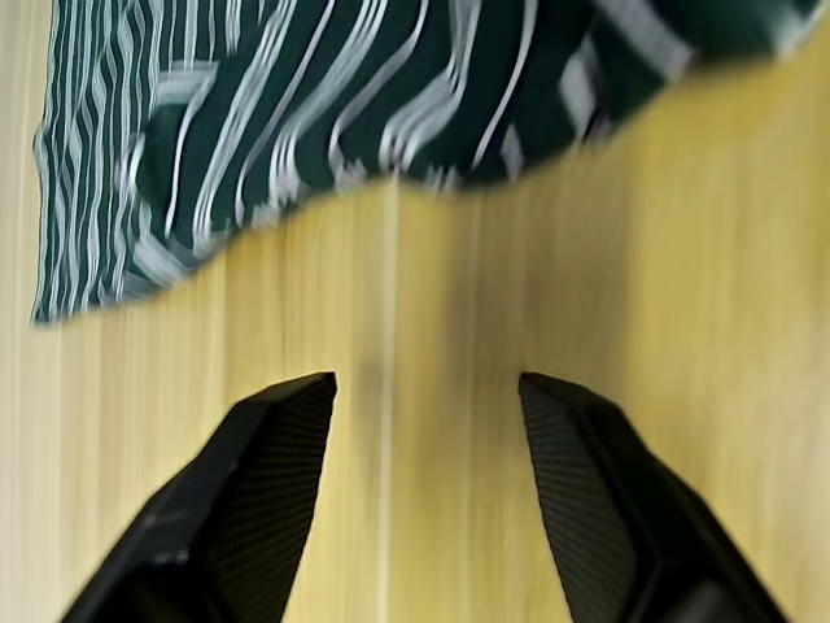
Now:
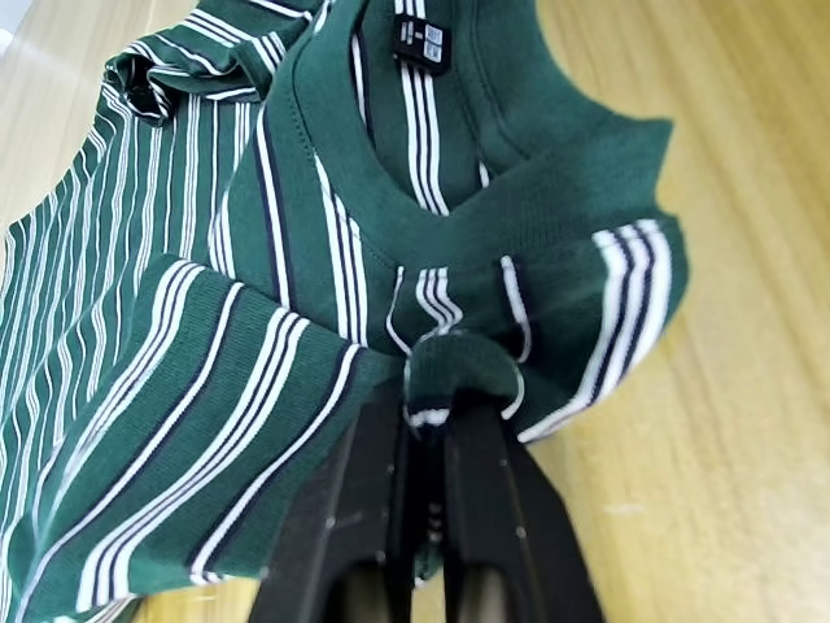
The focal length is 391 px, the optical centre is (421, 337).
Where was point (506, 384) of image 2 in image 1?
moved
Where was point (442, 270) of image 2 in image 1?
out of view
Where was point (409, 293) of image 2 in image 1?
out of view
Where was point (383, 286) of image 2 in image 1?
out of view
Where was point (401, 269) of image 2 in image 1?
out of view
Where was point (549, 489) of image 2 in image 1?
on the gripper
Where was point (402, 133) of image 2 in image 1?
out of view
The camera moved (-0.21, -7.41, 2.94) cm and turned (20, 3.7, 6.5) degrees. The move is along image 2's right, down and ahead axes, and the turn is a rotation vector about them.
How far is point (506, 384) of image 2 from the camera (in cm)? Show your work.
In image 1: it moved, so can't triangulate
Depth by eye ≈ 7.6 cm
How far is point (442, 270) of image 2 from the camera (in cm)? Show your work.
In image 1: out of view, so can't triangulate
Depth by eye ≈ 11.3 cm
